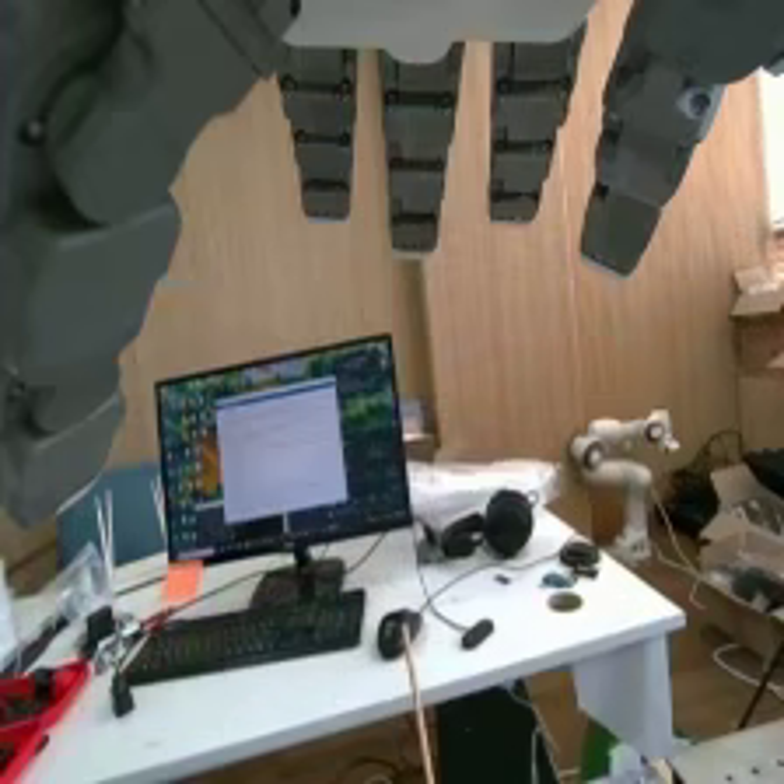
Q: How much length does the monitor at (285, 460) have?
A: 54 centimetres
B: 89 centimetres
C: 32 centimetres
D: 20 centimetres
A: A: 54 centimetres
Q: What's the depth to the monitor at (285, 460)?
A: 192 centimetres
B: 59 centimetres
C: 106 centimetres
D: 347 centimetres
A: C: 106 centimetres
